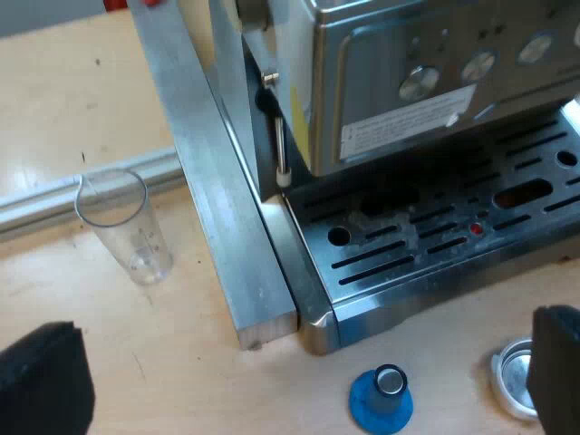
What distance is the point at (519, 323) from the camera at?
About 48.2 centimetres.

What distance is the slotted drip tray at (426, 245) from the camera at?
About 45.7 centimetres.

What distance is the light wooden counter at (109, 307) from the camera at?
About 49.5 centimetres.

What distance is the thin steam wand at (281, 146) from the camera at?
About 41.9 centimetres.

